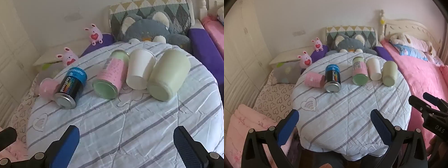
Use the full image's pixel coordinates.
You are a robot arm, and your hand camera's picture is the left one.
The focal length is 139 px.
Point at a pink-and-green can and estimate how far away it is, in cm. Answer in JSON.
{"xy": [111, 77], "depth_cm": 31.3}
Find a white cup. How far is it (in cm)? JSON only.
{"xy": [140, 69], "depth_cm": 31.1}
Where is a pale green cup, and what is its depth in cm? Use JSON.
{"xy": [167, 75], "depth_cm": 26.6}
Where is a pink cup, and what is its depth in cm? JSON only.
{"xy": [48, 88], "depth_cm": 36.1}
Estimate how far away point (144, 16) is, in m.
0.95
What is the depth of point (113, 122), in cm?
28.8
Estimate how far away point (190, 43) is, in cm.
76.6
